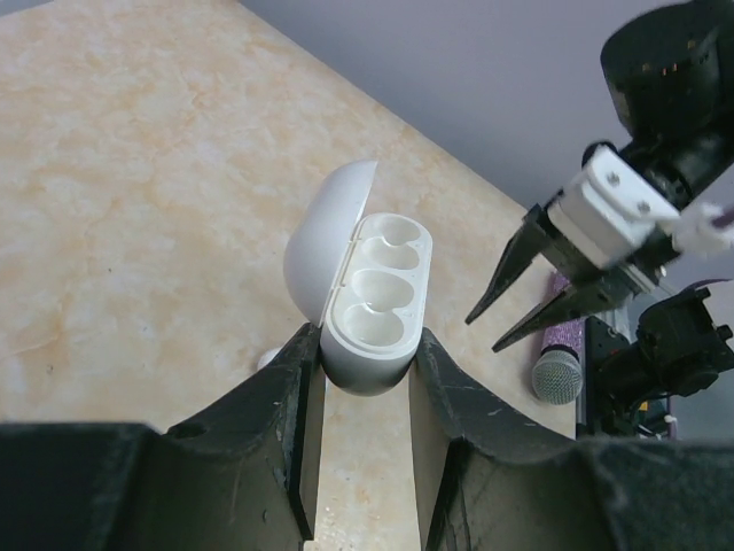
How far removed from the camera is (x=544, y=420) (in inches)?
20.12

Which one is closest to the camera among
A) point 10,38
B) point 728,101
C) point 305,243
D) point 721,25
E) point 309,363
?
point 309,363

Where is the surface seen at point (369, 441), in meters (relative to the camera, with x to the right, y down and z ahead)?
(0.002, 0.134, 0.400)

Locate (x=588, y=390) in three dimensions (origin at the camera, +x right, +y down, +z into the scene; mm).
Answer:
(256, 133, 570)

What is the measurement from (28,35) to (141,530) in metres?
0.580

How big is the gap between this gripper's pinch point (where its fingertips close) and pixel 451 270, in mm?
442

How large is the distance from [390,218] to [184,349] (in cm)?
27.3

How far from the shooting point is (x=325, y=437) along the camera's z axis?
1.252 feet

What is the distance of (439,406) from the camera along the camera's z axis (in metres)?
0.086

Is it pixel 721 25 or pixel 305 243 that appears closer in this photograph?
pixel 305 243

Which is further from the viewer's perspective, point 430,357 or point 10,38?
point 10,38

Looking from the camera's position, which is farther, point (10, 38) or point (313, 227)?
point (10, 38)

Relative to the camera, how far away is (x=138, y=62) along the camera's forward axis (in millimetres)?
518

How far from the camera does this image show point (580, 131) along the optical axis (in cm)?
72.8

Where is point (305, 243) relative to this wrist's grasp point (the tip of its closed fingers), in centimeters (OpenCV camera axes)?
(-1.6, -2.8, -1.7)

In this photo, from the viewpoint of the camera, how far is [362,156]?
622mm

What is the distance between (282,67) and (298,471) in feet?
2.130

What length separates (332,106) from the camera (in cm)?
65.3

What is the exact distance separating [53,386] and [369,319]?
11.05 inches

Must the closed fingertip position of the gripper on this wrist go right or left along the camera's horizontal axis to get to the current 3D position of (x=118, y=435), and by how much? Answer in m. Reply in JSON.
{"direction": "left", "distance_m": 0.017}

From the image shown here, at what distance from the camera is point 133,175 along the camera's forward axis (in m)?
0.433

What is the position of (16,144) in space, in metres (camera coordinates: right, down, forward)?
(-0.282, -0.106, 0.394)

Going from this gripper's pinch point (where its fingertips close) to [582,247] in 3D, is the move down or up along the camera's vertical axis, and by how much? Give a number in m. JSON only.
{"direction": "up", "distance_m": 0.035}

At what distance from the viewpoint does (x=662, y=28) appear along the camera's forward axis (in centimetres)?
27.1

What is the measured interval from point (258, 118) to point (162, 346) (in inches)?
12.11

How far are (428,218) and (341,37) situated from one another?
33.5 cm

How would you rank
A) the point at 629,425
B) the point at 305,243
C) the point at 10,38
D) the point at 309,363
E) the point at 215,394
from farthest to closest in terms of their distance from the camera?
1. the point at 629,425
2. the point at 10,38
3. the point at 215,394
4. the point at 305,243
5. the point at 309,363
